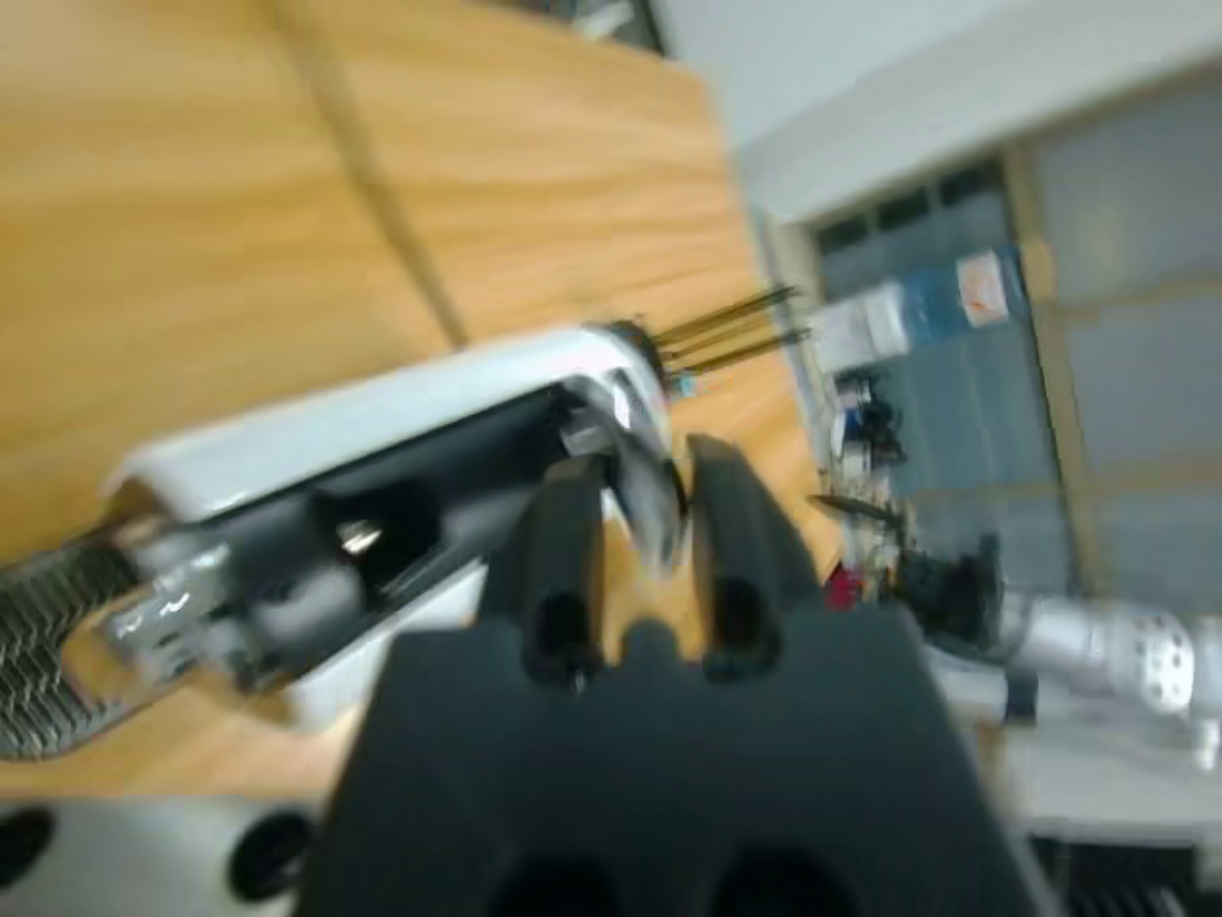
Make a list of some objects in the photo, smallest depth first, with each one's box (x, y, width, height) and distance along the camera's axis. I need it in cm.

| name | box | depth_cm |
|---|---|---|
| white and black stapler | [0, 323, 685, 437] | 16.0 |
| white robot arm | [895, 543, 327, 227] | 40.7 |

